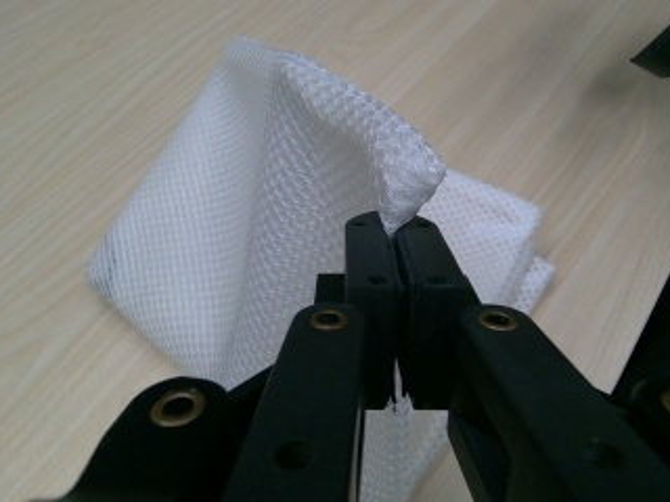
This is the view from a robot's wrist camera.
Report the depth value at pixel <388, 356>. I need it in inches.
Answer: From the viewpoint of this photo, pixel <388, 356> is 3 inches away.
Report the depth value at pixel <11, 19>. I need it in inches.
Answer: From the viewpoint of this photo, pixel <11, 19> is 15 inches away.
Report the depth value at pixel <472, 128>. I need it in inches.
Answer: From the viewpoint of this photo, pixel <472, 128> is 11 inches away.
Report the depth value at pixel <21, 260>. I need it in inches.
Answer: From the viewpoint of this photo, pixel <21, 260> is 10 inches away.
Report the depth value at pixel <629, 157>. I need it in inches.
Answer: From the viewpoint of this photo, pixel <629, 157> is 11 inches away.
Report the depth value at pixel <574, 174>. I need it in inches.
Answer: From the viewpoint of this photo, pixel <574, 174> is 10 inches away.
